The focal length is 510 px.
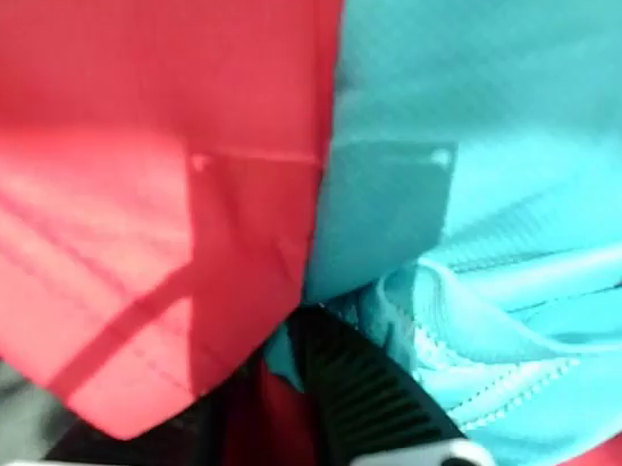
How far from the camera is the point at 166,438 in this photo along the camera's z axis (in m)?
0.086

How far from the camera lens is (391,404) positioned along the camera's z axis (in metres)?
0.095

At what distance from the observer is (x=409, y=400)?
9.6 centimetres

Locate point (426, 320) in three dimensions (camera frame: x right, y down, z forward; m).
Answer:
(0.029, 0.022, 0.131)

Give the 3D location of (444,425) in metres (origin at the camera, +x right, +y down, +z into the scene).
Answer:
(0.023, 0.033, 0.089)

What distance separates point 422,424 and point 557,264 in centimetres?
6.5

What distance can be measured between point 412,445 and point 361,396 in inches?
0.59

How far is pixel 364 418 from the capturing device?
0.299 feet

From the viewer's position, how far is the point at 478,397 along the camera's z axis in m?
0.142

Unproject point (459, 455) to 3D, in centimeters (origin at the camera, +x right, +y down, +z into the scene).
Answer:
(2.3, 3.4, 8.0)

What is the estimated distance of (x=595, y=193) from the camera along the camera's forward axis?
0.127 meters

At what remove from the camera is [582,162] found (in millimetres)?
125

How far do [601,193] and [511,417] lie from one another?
0.215 feet

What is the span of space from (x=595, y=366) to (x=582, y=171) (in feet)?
0.181

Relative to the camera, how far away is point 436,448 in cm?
8.1

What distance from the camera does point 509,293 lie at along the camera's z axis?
0.132m

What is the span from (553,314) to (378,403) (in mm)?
67
